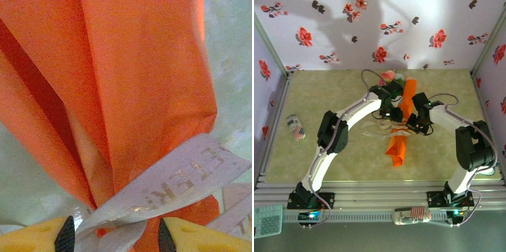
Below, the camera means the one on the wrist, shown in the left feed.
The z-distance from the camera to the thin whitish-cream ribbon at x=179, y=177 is 9.9 cm.
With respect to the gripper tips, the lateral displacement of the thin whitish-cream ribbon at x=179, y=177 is 2.7 cm to the right.
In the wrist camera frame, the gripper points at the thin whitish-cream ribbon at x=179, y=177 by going up.
